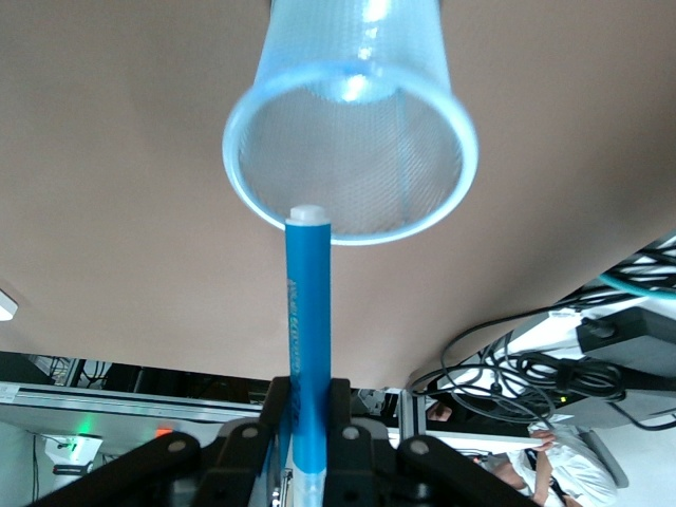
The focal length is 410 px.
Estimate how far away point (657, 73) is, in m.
0.21
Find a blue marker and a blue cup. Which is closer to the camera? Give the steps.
Blue marker: at (310, 350), depth ≈ 14.1 cm
Blue cup: at (354, 137), depth ≈ 21.3 cm
Compare the depths: 14.1 < 21.3
Answer: blue marker
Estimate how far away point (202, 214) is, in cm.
32.9
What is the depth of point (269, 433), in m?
0.12
